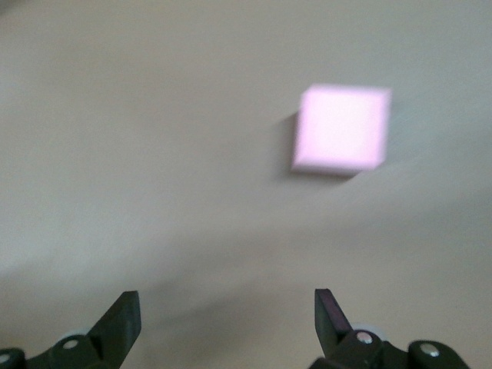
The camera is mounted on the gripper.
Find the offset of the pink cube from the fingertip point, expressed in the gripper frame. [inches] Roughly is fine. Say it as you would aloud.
Right three inches, then up four inches, then forward three inches

